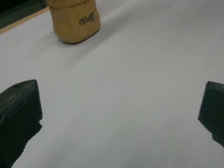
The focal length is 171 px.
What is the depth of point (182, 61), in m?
0.221
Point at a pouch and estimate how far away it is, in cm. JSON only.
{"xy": [75, 20], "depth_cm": 26.5}
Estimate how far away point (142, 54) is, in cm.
24.3
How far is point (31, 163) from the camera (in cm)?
14.9
